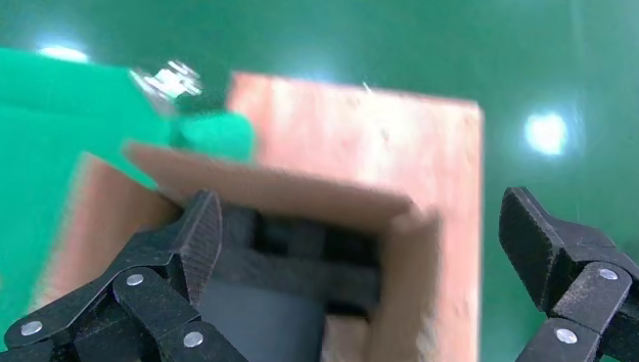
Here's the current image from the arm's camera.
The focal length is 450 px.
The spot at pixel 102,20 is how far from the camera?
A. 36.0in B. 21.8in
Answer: B
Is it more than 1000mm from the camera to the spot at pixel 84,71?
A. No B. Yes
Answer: A
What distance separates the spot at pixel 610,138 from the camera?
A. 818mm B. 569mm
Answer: B
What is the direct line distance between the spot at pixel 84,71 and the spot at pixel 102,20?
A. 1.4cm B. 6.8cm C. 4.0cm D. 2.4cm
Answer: B
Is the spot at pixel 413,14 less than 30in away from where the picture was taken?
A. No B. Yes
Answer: B
